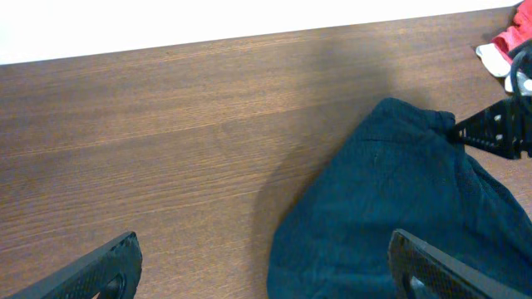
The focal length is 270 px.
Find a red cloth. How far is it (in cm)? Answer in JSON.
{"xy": [516, 36], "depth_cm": 50.4}
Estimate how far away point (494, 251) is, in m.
0.32
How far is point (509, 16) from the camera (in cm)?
54.8
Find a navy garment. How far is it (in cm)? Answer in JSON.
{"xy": [401, 181], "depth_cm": 34.0}
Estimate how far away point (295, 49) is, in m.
0.45
